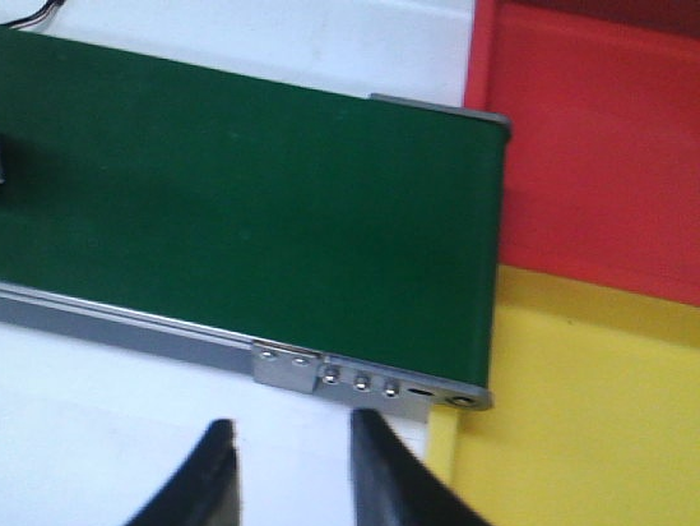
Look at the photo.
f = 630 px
Question: Is the strip of image to the left of the red tray located at (596,82) narrower than the strip to its right?
Answer: no

Question: With pixel columns counted from the left edge, is the red tray located at (596,82)'s column minus the centre column positive or negative?
Answer: positive

